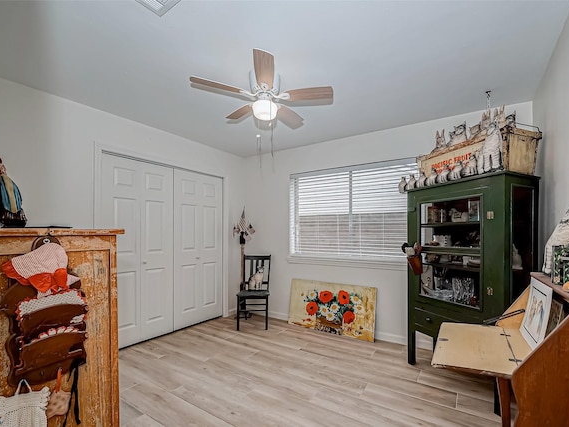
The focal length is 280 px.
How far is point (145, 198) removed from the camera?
335cm

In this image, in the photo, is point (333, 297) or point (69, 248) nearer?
point (69, 248)

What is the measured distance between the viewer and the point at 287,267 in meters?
4.05

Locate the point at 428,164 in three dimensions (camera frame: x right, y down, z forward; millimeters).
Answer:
(1357, -461, 2614)

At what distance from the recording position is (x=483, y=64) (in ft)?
6.53

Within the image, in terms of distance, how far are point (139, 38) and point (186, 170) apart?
2.09 metres

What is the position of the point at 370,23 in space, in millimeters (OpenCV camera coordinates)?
(495, -1089, 1607)

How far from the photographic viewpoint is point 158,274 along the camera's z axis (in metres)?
3.46

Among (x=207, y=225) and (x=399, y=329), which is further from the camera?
(x=207, y=225)

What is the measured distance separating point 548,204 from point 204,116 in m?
3.10

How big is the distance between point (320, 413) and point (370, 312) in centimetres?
155

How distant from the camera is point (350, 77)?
2.18 meters

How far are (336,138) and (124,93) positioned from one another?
2351 millimetres

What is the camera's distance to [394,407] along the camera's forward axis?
6.55ft

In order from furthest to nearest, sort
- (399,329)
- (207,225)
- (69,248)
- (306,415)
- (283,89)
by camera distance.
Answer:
(207,225)
(399,329)
(283,89)
(306,415)
(69,248)

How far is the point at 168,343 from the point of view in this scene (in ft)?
10.6

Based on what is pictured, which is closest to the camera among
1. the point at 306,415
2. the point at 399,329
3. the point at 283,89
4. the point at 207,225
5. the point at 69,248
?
the point at 69,248

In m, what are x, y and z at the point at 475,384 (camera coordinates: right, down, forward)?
(1.56, 1.39, 2.25)

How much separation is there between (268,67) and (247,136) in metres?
1.93

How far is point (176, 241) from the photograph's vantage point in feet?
12.0

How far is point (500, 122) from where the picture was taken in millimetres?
1983

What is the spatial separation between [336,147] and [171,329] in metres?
3.10

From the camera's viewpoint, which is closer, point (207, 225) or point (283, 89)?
point (283, 89)
